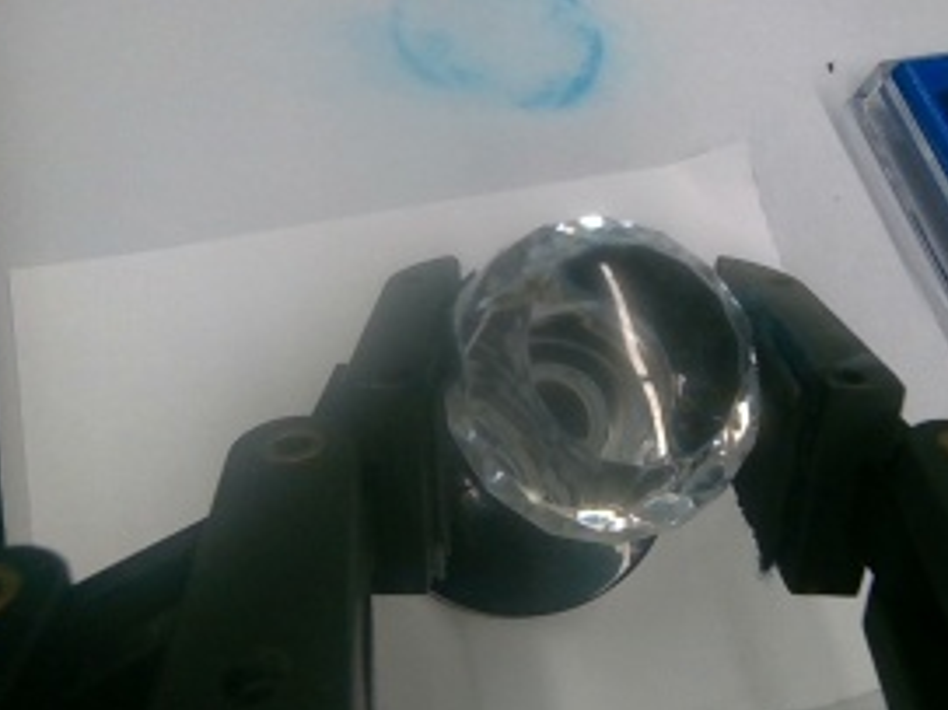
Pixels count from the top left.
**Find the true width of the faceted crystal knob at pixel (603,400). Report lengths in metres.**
0.034 metres

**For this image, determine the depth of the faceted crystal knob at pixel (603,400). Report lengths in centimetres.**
8.7 centimetres

